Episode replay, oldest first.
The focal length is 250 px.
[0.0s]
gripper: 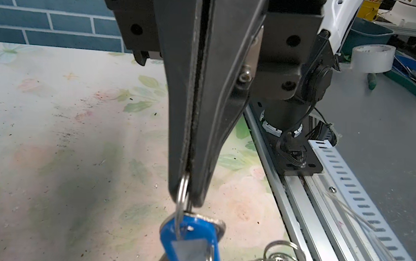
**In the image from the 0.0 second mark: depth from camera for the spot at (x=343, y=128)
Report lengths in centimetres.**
46.5 centimeters or so.

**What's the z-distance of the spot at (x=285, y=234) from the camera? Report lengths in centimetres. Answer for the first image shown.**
Depth: 28.6 centimeters.

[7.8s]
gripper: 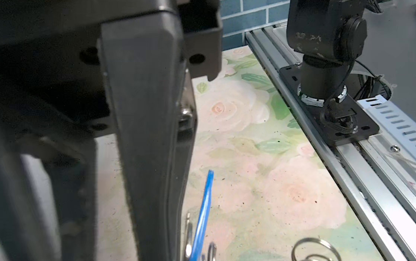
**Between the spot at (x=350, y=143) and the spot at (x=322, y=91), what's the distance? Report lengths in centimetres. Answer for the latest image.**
About 7.5 centimeters.

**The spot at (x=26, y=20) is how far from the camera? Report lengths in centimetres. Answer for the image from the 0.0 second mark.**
Estimated at 56.0 centimeters.

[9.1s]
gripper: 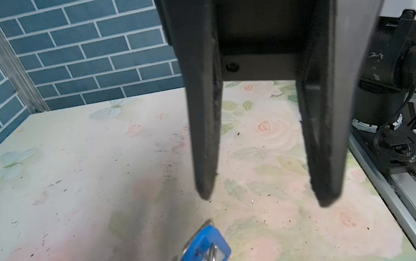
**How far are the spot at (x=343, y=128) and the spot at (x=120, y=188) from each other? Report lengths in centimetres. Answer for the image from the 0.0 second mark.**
Straight line: 39.9 centimeters.

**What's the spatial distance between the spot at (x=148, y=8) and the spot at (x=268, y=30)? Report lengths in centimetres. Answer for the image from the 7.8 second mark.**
They're about 61.5 centimeters apart.

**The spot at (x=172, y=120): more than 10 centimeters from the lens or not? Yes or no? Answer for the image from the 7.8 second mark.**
no

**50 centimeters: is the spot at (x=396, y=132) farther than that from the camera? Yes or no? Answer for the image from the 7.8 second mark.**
no

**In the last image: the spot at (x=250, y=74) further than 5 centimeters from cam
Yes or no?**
yes

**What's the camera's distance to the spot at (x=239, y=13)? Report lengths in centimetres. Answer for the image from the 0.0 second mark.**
It's 8.4 centimeters away.

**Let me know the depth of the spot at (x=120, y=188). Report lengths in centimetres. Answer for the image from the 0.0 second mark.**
I'd estimate 29.9 centimeters.

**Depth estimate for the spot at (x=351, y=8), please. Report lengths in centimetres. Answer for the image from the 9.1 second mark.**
Maybe 7.5 centimeters.

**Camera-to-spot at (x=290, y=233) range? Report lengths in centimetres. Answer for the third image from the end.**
Roughly 29.4 centimeters.

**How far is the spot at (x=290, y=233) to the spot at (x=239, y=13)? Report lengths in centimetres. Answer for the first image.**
Approximately 27.3 centimeters.

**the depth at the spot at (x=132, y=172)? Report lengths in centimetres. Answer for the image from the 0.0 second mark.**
Maybe 31.9 centimeters.

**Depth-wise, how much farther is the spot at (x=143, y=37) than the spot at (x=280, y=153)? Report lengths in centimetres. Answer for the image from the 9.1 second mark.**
About 24.3 centimeters further away.

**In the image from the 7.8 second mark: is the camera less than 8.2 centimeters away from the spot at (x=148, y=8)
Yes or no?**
yes

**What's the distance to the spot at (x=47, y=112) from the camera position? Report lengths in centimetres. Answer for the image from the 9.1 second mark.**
Looks like 67.6 centimeters.

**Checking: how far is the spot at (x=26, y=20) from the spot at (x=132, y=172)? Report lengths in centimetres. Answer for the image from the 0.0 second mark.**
They're about 47.5 centimeters apart.

